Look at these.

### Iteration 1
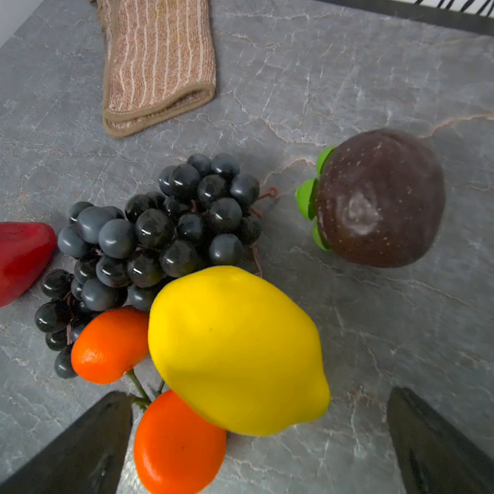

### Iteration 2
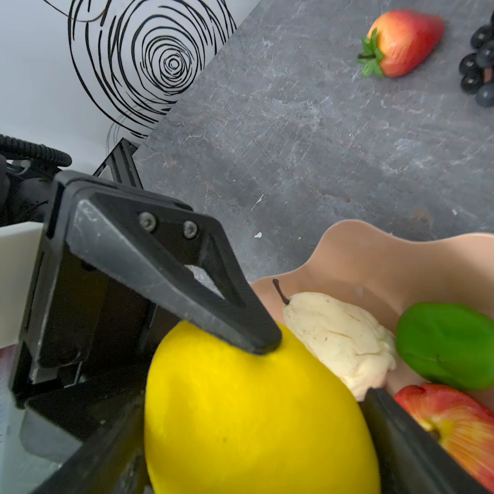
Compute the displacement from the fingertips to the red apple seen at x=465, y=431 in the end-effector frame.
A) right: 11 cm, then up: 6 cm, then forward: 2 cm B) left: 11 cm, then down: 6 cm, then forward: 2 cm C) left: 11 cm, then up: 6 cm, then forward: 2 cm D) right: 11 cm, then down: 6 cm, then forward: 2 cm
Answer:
D)

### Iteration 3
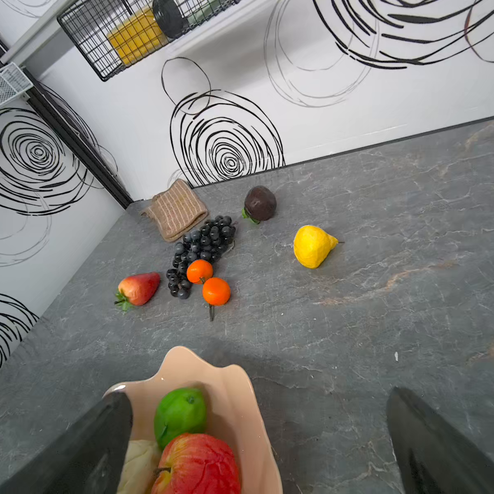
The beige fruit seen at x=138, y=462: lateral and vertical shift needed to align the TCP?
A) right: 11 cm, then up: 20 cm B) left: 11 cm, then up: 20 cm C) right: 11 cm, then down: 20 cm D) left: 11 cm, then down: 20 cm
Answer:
D)
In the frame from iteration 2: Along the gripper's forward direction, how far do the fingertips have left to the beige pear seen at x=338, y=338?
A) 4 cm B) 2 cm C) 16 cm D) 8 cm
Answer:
D)
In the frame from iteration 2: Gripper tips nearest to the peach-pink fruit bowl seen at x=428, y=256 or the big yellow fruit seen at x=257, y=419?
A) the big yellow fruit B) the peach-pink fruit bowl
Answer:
A)
